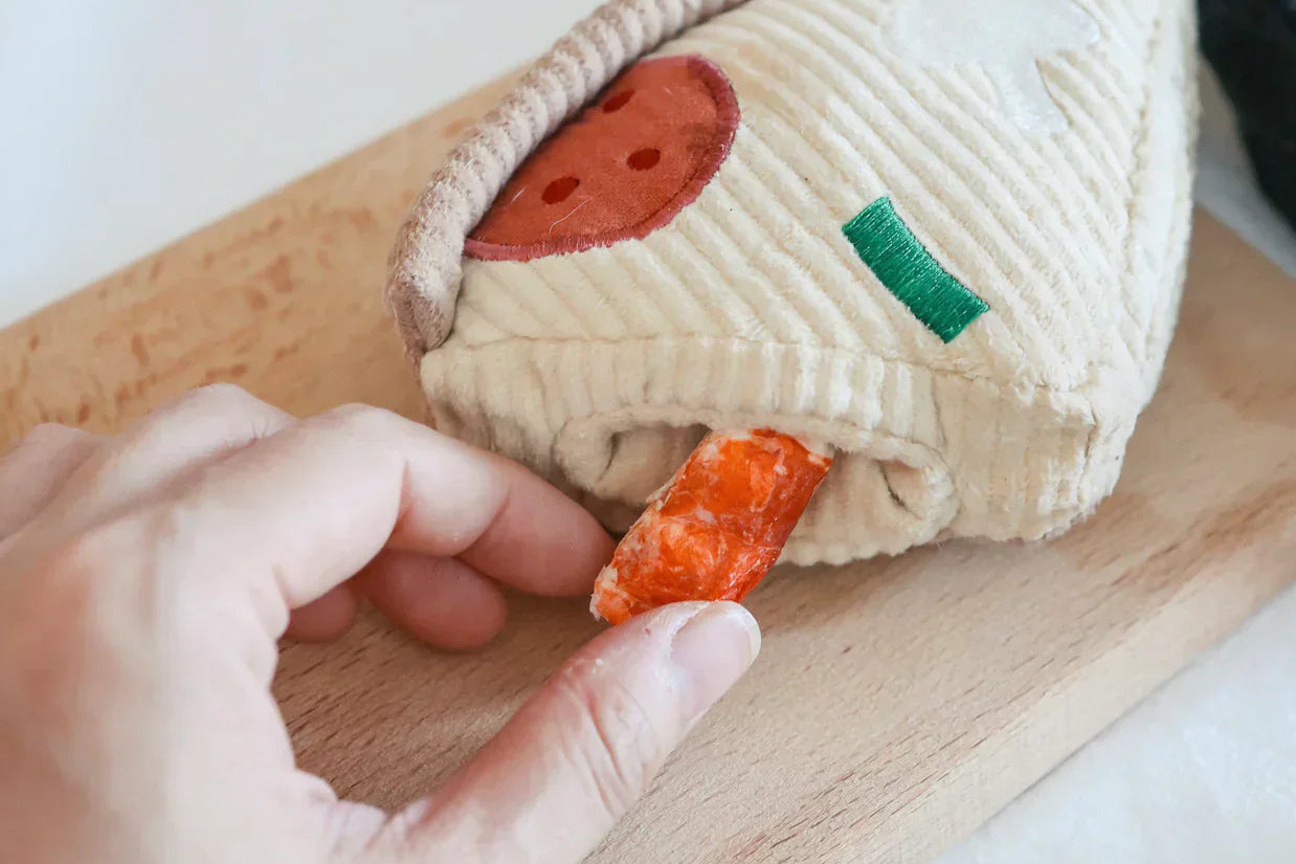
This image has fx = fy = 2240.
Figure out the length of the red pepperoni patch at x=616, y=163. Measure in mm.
About 46 mm.
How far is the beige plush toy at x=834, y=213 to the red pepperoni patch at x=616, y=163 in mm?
About 35 mm.
